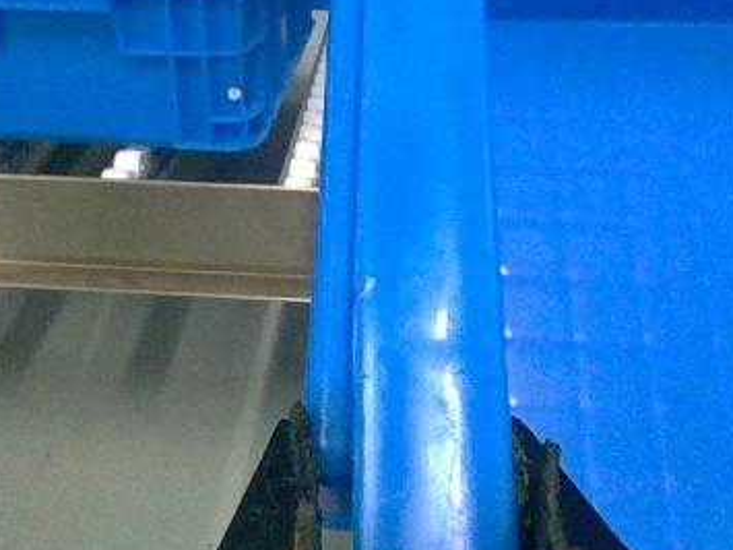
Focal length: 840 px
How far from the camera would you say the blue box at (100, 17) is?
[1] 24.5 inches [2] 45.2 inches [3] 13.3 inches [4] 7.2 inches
[1]
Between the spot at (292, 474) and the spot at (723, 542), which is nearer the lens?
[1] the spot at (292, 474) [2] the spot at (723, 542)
[1]
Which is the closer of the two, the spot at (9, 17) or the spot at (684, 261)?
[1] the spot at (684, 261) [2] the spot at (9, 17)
[1]
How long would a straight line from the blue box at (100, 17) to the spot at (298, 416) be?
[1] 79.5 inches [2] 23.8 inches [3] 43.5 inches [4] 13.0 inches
[2]
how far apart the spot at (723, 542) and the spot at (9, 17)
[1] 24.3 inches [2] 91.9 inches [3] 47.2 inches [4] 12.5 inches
[1]
